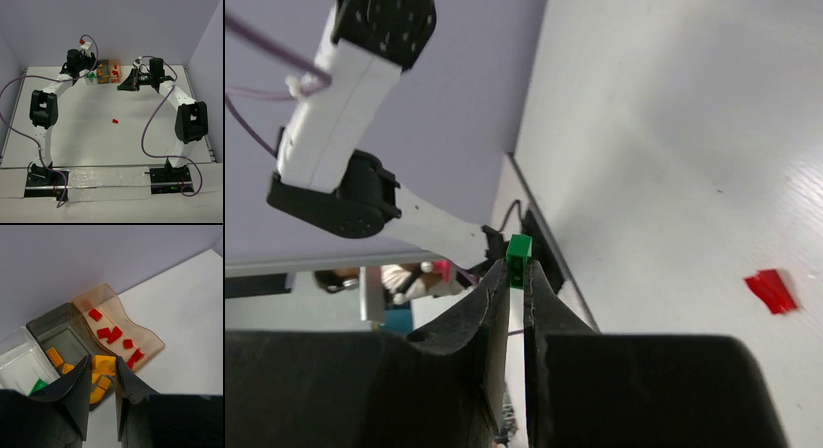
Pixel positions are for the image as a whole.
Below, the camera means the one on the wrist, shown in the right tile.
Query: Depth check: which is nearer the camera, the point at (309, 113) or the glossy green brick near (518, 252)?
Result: The glossy green brick near (518, 252)
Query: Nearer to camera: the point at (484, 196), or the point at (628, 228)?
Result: The point at (628, 228)
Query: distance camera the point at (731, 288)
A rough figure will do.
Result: 32 cm
